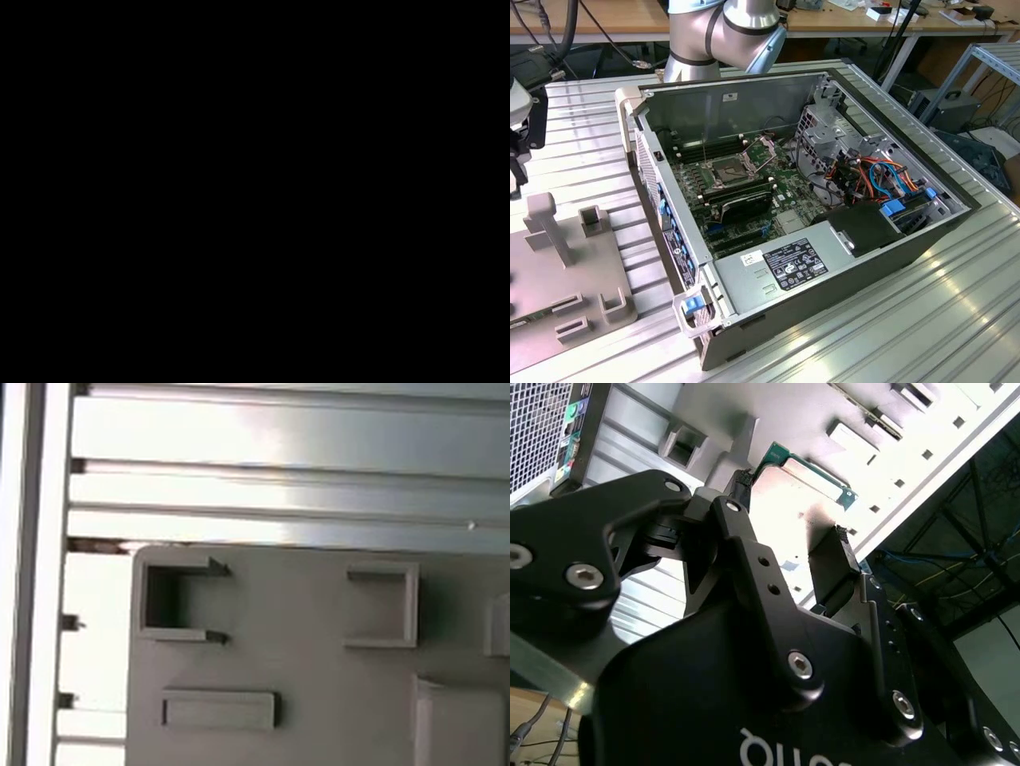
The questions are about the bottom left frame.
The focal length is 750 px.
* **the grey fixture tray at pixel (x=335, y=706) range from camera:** 363 millimetres
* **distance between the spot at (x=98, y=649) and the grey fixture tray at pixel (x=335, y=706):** 124 millimetres
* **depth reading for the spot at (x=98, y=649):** 393 millimetres
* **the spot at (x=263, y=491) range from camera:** 388 millimetres
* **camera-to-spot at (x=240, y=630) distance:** 375 millimetres
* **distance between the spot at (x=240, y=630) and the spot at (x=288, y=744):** 61 millimetres
